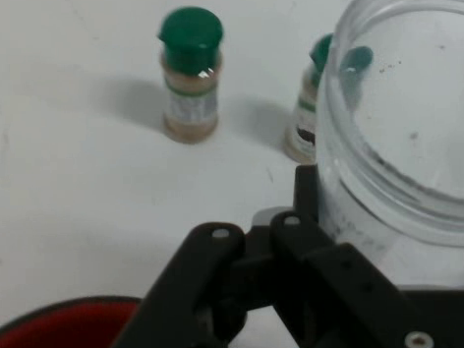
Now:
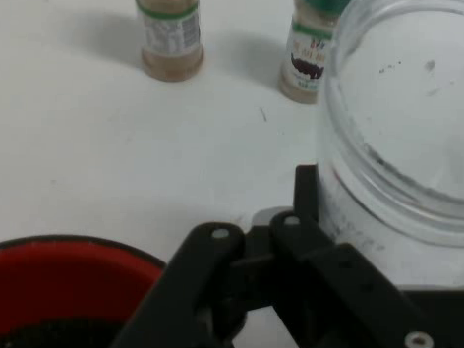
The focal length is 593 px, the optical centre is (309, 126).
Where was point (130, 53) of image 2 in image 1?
[152, 116]
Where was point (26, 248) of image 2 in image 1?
[82, 306]
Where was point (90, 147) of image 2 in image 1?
[121, 205]
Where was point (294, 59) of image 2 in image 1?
[299, 129]
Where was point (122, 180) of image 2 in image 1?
[149, 235]
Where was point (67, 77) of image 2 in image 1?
[99, 139]
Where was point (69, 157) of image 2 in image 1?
[103, 214]
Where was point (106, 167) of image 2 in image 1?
[135, 223]
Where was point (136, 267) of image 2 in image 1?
hidden
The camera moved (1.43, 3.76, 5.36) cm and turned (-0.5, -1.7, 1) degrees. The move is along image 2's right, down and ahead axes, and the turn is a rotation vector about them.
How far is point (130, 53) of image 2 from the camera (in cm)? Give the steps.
In image 1: (152, 116)
Lens distortion: small
Corrected for the turn = (152, 116) rotated by (0.5, 1.7, -1) degrees = (170, 113)
Parallax in y = 113 - 53 = 60 px
Pixels from centre = 113 - 126 = -13 px
Depth = (focal length * move down - pixels from centre * move ahead) / parallax = (593 * 3.76 - (-13) * 5.36) / 60 = (2229.68 - (-69.68)) / 60 = 2299.36 / 60 = 38.3 cm
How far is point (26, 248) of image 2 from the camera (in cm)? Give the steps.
In image 1: (82, 306)
Lens distortion: small
Corrected for the turn = (82, 306) rotated by (0.5, 1.7, -1) degrees = (106, 302)
Parallax in x = 106 - 26 = 80 px
Pixels from centre = 106 - 309 = -203 px
Depth = (focal length * move right - pixels from centre * move ahead) / parallax = (593 * 1.43 - (-203) * 5.36) / 80 = (847.99 - (-1088.08)) / 80 = 1936.07 / 80 = 24.2 cm
